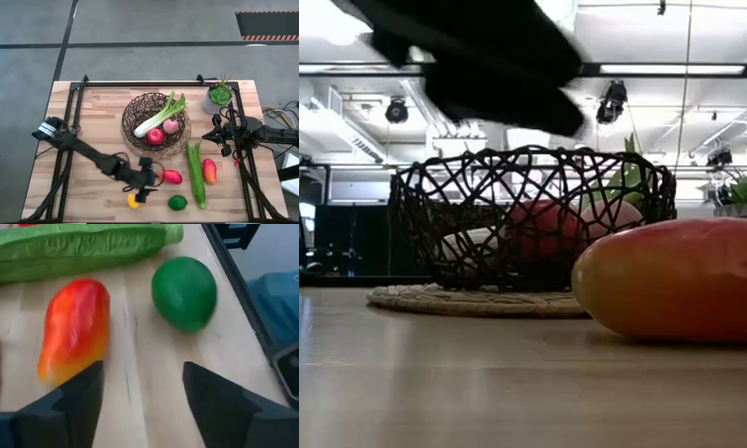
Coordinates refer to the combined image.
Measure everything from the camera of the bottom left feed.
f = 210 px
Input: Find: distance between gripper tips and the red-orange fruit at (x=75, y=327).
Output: 0.092 m.
